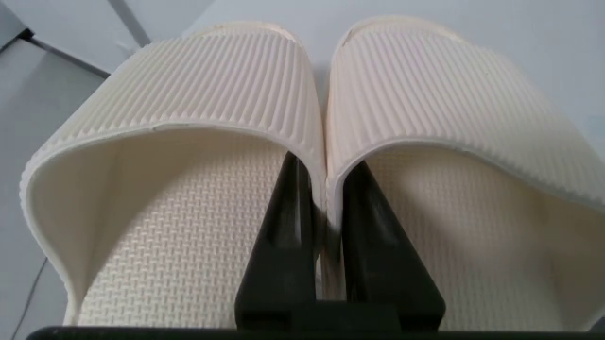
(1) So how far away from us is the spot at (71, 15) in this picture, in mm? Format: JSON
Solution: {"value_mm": 1137}
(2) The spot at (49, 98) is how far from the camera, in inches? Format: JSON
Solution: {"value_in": 60.5}
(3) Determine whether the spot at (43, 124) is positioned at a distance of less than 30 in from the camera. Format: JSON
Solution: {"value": false}
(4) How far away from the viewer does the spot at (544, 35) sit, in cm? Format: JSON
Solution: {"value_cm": 25.5}
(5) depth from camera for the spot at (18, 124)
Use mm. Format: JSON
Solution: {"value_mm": 1500}
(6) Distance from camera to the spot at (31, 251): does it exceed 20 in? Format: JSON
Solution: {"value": true}
